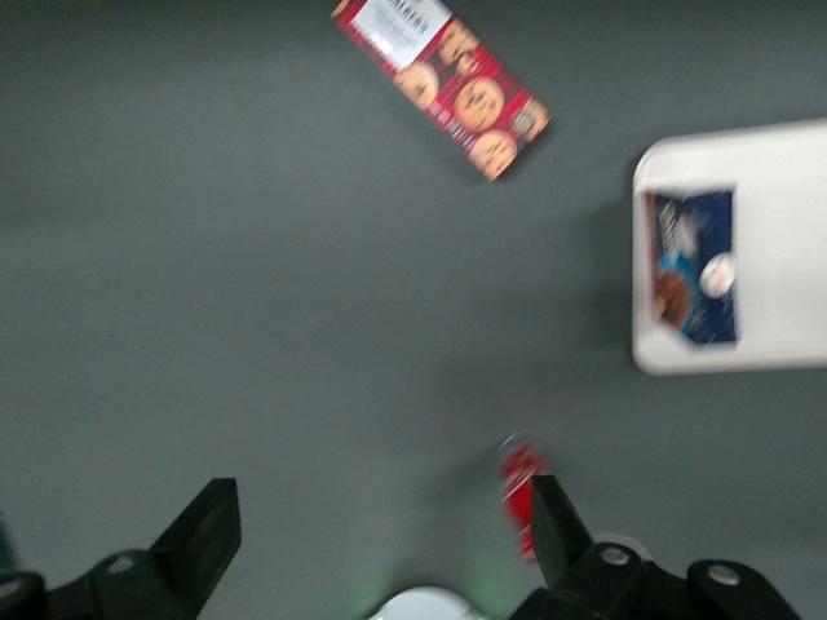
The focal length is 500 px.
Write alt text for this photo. A robot gripper's view of packaged snacks, a red can-like item and a white tray on a grey surface.
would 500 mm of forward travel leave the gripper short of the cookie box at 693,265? No
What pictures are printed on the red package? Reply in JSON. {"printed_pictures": "cookies"}
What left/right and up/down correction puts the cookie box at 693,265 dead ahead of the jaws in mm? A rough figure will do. 270 mm to the right, 49 mm up
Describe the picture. Black gripper fingers reach over a grey surface holding a red package with cookie pictures, a red can-like object, and a white tray with a dark blue packet in it.
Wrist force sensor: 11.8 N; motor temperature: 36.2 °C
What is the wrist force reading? 11.8 N
